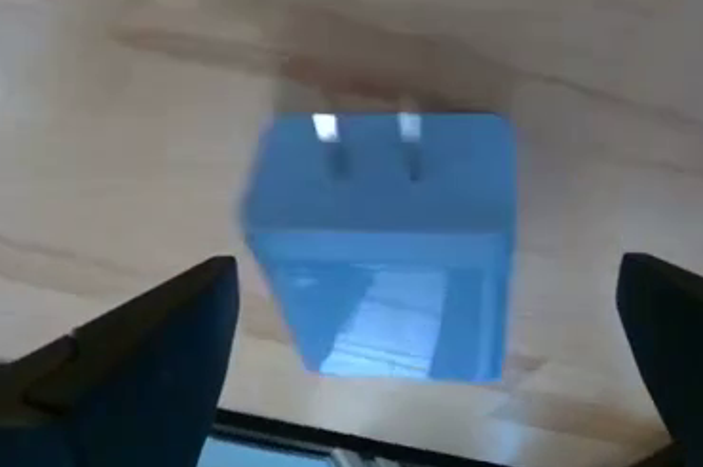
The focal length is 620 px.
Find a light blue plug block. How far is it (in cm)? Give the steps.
Position in the image: (377, 211)
Edge pixels: (251, 247), (512, 247)
Apparent size = 512 - 251 = 261 px
Real size ≈ 4.4 cm
Depth = focal length * real size / apparent size = 620 * 4.4 / 261 = 10.5 cm
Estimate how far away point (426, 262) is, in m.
0.105
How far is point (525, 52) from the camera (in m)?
0.110
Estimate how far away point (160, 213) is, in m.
0.159
